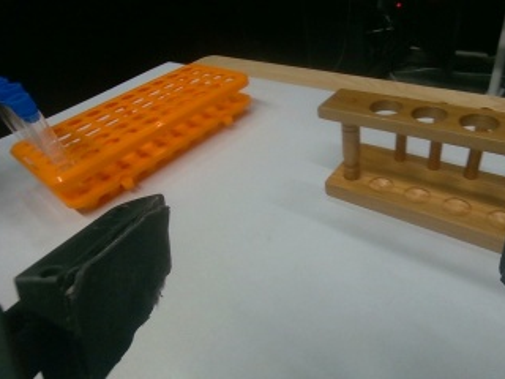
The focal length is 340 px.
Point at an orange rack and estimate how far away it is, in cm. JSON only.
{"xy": [131, 133], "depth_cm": 34.7}
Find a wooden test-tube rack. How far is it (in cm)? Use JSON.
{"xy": [452, 198], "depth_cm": 25.8}
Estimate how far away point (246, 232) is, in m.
0.282
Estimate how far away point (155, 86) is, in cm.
43.5
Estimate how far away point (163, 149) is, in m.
0.366
